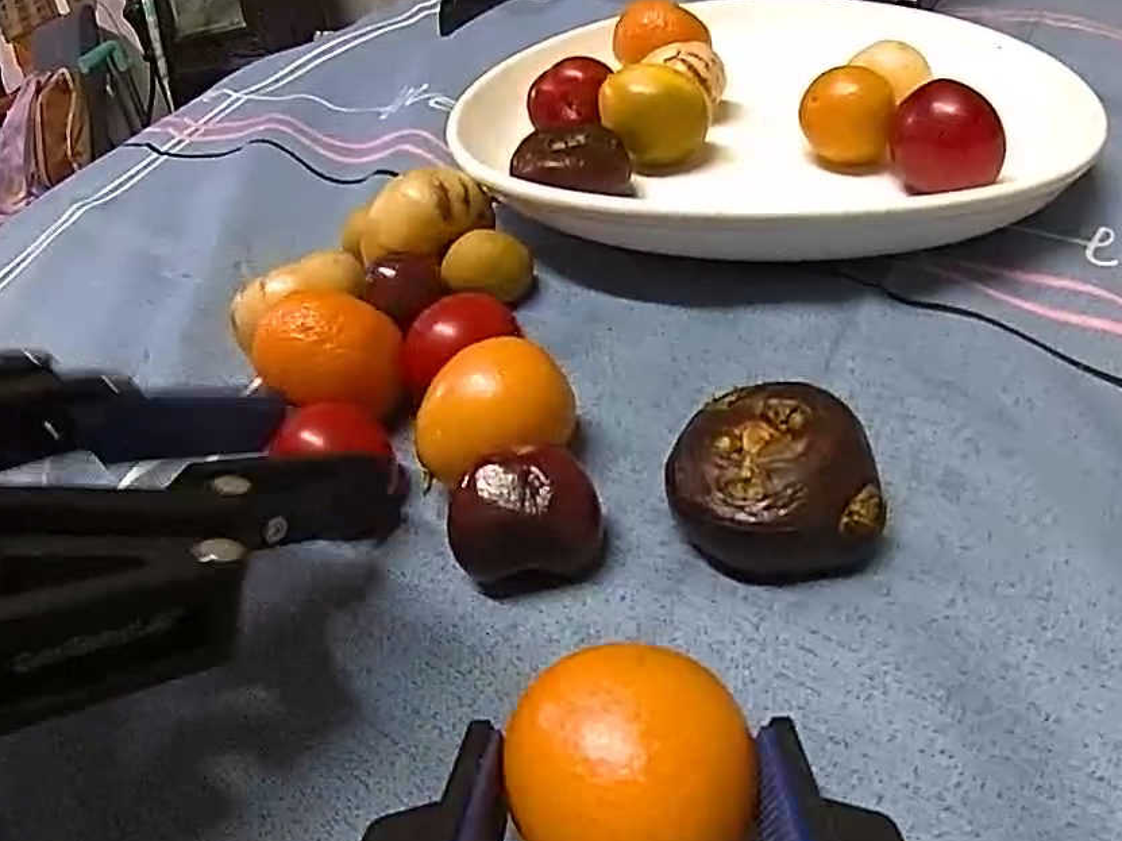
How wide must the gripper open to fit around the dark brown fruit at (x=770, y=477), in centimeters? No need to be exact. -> 4 cm
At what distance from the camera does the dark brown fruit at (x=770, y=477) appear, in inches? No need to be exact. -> 6 in
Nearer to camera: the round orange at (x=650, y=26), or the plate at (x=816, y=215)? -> the plate
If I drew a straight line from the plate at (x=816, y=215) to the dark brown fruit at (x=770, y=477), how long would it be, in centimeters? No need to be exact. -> 8 cm
